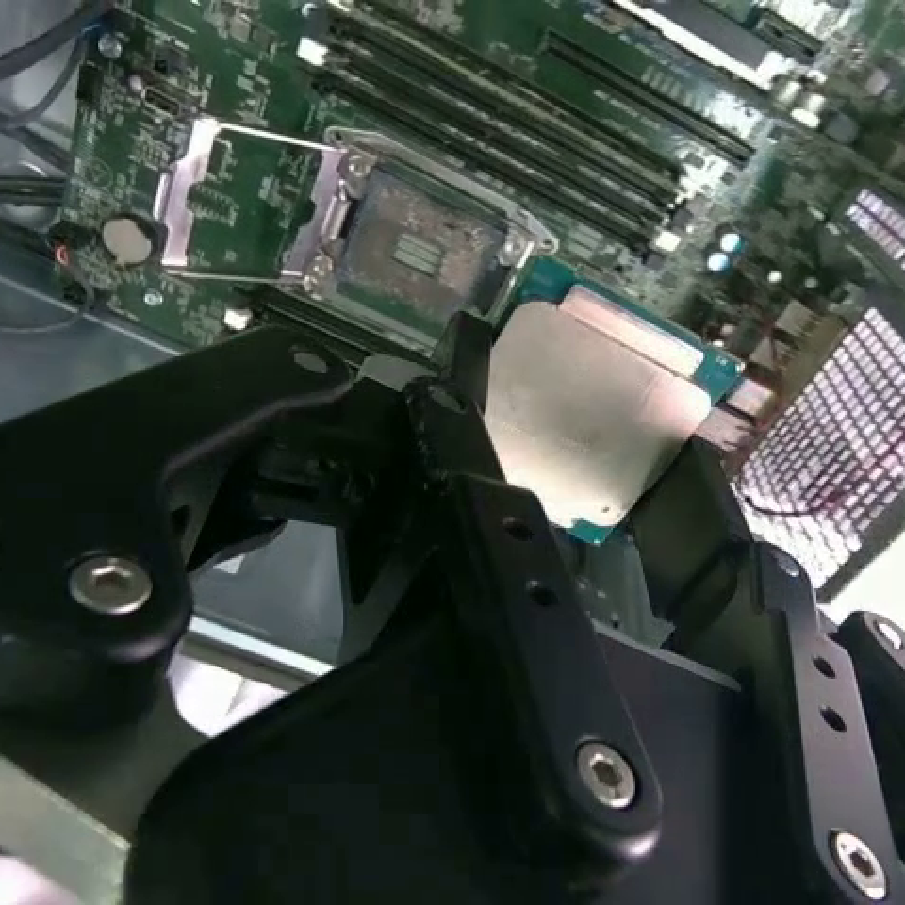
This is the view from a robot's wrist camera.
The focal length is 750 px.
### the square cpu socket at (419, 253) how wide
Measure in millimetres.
67 mm.

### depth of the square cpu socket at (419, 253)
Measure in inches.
12.5 in.

